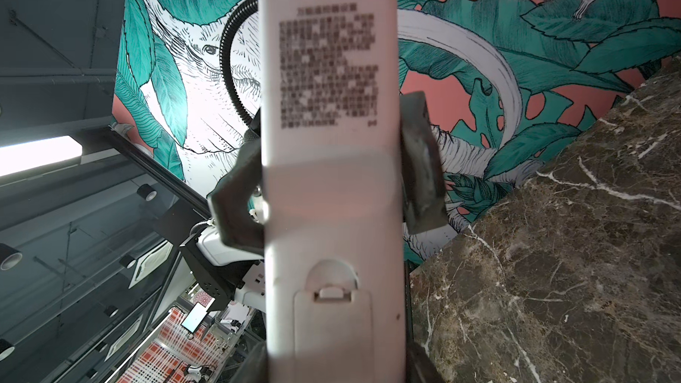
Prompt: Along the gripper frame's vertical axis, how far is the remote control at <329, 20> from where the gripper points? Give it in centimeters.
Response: 10.1 centimeters up

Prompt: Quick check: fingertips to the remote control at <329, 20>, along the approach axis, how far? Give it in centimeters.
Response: approximately 2.9 centimeters

